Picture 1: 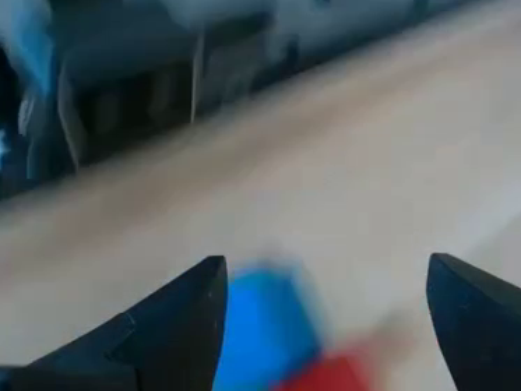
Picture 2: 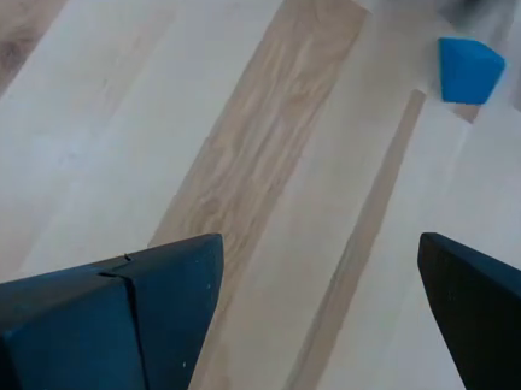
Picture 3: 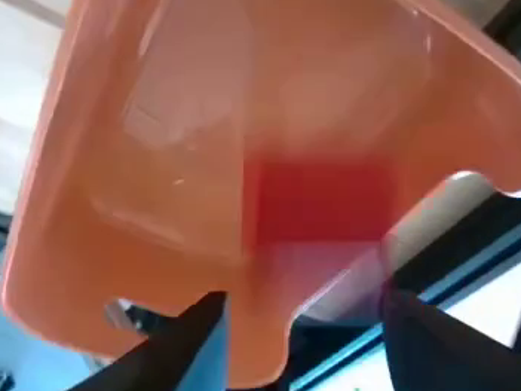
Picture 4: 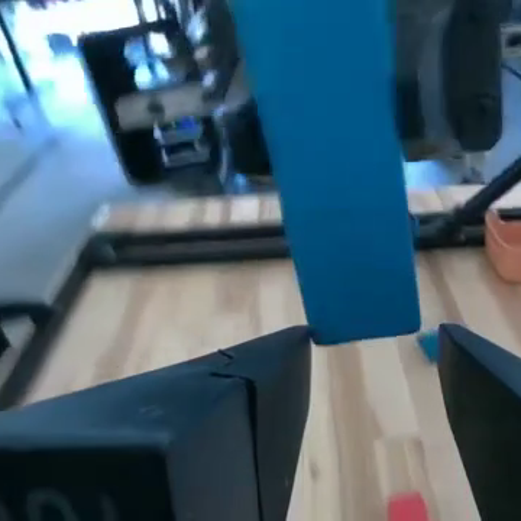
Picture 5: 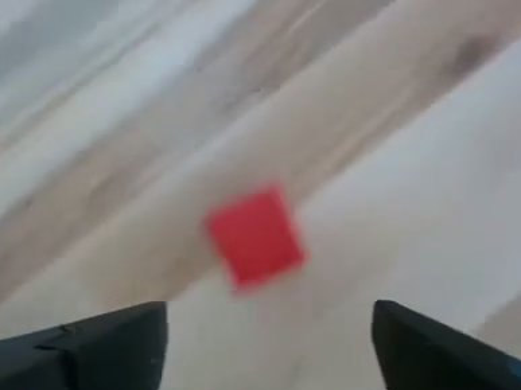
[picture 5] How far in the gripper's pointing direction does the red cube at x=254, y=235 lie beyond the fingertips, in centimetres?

Around 5.2 cm.

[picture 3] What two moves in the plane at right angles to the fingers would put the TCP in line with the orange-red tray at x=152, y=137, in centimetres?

4.9 cm to the left and 2.8 cm up.

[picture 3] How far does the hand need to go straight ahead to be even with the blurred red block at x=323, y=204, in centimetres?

Around 7.6 cm.

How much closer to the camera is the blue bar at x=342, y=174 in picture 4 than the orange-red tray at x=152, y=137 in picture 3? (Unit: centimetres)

7.5 cm.

